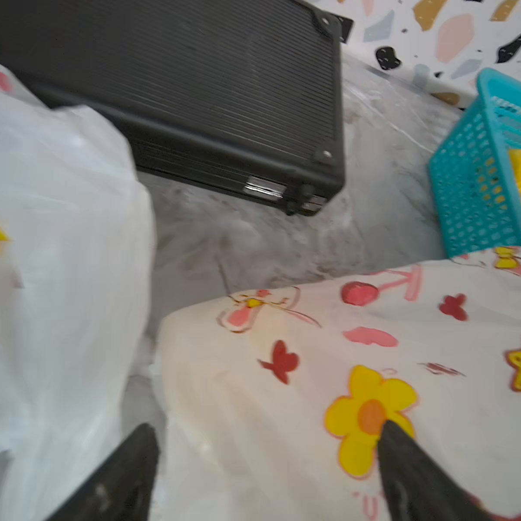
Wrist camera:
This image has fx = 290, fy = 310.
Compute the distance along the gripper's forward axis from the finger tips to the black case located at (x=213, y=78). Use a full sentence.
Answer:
Along the tool axis, the black case located at (x=213, y=78) sits beyond the tool tip by 203 millimeters.
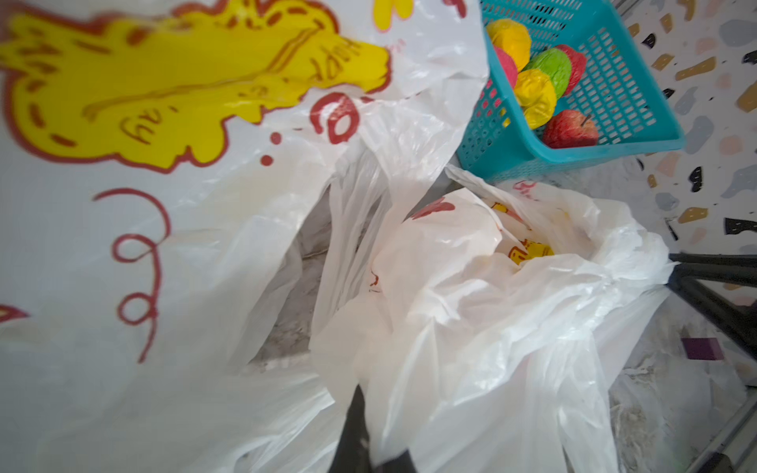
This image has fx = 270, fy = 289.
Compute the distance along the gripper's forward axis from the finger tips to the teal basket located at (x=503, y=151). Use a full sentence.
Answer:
Along the tool axis, the teal basket located at (x=503, y=151) sits beyond the tool tip by 211 millimeters.
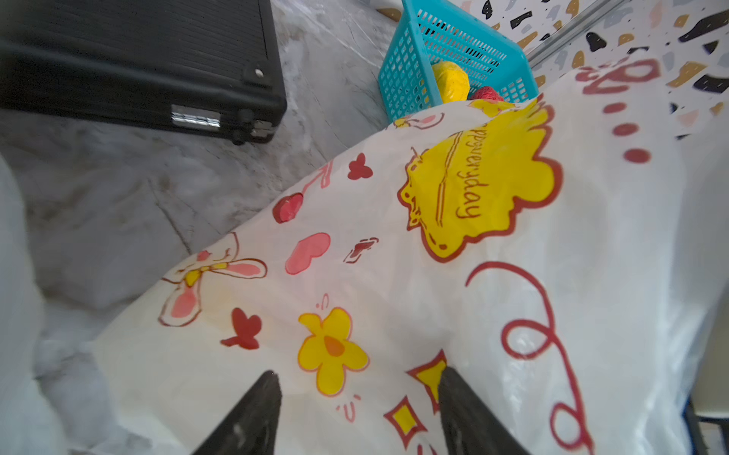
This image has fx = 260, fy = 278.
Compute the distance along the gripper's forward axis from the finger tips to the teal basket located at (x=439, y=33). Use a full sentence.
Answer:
Along the tool axis, the teal basket located at (x=439, y=33) sits beyond the tool tip by 388 millimeters.
